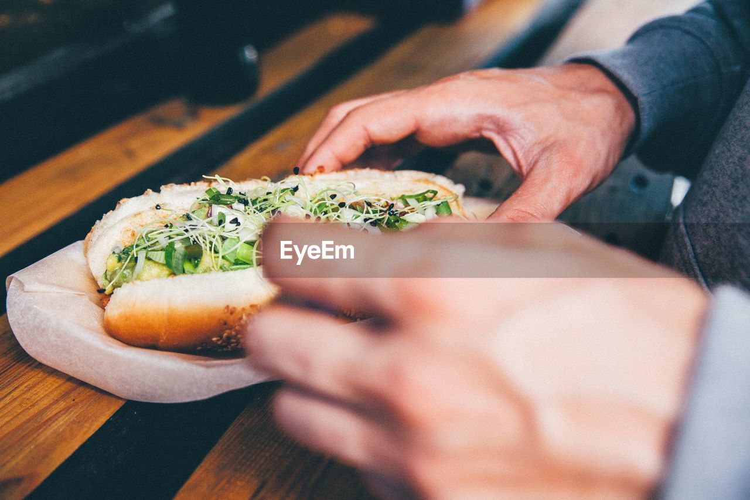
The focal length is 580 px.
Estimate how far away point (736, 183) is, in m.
0.227
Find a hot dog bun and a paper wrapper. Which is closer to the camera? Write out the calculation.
Hot dog bun: pixel (210, 292), depth ≈ 25.9 cm
Paper wrapper: pixel (106, 360), depth ≈ 23.4 cm
Compare the depths: 23.4 < 25.9
Closer to the camera: paper wrapper
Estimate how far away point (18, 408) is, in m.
0.228
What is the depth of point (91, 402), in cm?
23.1
